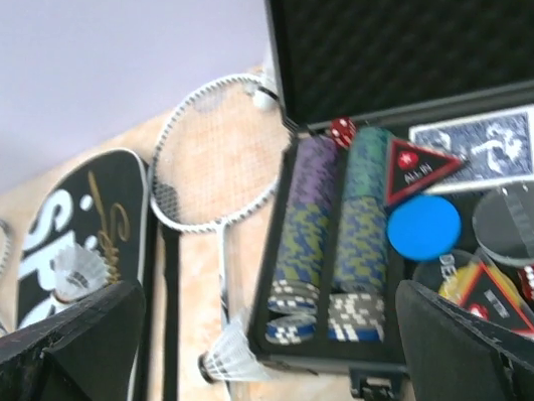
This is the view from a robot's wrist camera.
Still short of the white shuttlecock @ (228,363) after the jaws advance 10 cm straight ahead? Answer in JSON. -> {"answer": false}
